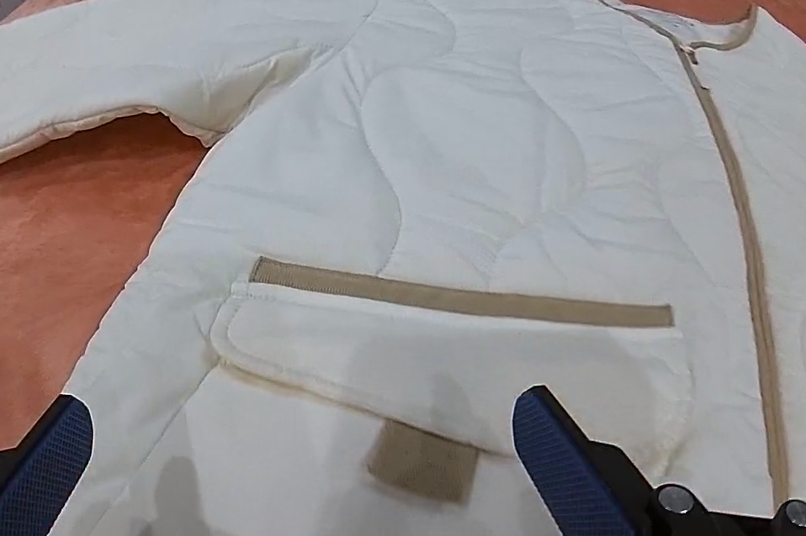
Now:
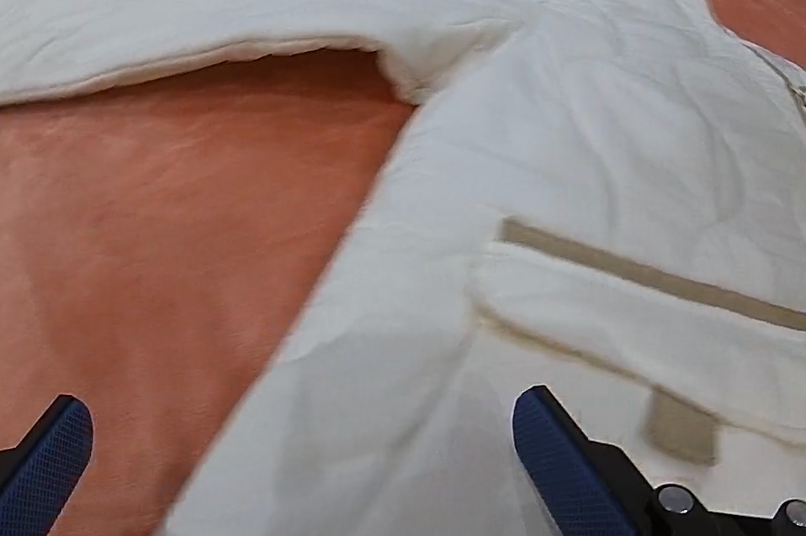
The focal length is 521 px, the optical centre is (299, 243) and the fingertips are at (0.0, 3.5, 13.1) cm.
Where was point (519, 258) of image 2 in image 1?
[263, 296]
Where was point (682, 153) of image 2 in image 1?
[499, 151]
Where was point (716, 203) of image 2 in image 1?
[536, 199]
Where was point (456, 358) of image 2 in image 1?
[185, 397]
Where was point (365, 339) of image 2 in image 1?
[115, 383]
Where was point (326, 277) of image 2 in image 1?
[98, 330]
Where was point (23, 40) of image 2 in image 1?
out of view
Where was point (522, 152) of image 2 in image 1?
[291, 185]
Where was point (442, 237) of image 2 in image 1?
[194, 283]
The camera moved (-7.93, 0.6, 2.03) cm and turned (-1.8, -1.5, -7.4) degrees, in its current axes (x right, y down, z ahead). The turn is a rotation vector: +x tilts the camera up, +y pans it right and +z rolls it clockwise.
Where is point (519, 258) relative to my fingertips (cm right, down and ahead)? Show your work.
Same point in image 1: (263, 296)
Lens distortion: small
Without the rotation = (263, 296) rotated by (1.8, 1.5, 7.4) degrees = (271, 275)
Disparity in x = 271 − 519 = -248 px
Pixels from centre = 271 − 299 = -28 px
Depth = (focal length × move right − pixels from centre × move ahead) / disparity = (521 × (-7.93) − (-28) × 2.03) / (-248) = (-4131.53 − (-56.84)) / (-248) = -4074.69 / (-248) = 16.4 cm
Right of the camera ≈ 7.4 cm
Down from the camera ≈ 0.5 cm
From the fingertips = (right, down, depth) − fingertips = (7.4, 0.5, 16.4) − (0.0, 3.5, 13.1) = (7.4, -3.0, 3.3) cm
Would closing now pinch that exact spot? no
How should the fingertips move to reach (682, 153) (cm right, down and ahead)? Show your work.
Same point in image 1: (499, 151)
Lens distortion: too large to triangulate
Depth ≈ 19.1 cm
Right of the camera ≈ 17.9 cm
Down from the camera ≈ -4.2 cm
From the fingertips = (right, down, depth) − fingertips = (17.9, -4.2, 19.1) − (0.0, 3.5, 13.1) = (17.9, -7.7, 6.0) cm
Would closing now pinch that exact spot? no
